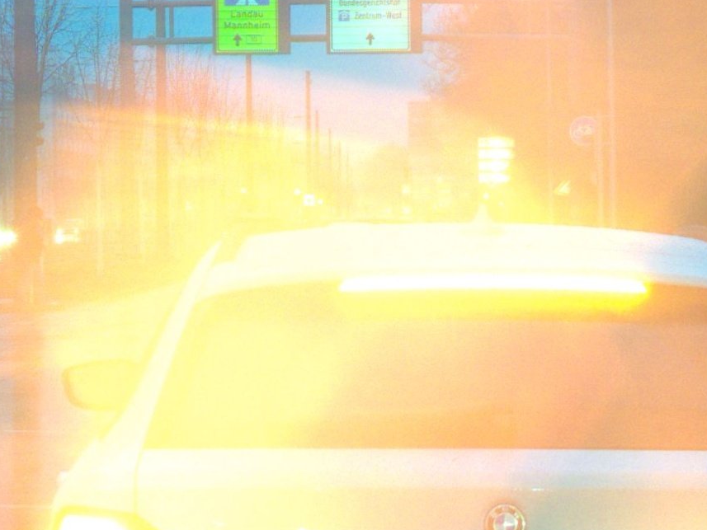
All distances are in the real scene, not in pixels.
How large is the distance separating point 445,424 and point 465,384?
0.30 ft

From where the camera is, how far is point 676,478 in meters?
4.91

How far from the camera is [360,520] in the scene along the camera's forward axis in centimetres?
488

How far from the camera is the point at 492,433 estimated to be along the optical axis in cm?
490

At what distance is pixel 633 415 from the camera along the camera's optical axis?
490 cm

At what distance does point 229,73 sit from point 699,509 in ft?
213

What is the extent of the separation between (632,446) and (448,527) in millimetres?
348

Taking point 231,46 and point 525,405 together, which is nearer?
point 525,405

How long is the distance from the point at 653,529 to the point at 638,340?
0.32 meters

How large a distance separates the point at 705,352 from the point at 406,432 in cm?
54

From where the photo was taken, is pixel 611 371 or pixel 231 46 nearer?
pixel 611 371

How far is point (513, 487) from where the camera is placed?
4.88 meters

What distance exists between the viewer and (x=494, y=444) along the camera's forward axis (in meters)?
4.91

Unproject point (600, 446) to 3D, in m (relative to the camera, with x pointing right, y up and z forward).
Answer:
(0.43, -0.31, 4.89)

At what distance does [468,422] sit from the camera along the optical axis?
16.1ft

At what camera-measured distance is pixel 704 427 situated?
4875 millimetres

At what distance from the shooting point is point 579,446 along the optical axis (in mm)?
4904

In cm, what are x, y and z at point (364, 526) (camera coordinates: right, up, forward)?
(2, -45, 488)

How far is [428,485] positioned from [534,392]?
0.80 ft

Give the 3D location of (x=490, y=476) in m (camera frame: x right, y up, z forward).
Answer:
(0.24, -0.36, 4.89)

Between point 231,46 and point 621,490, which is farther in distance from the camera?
point 231,46
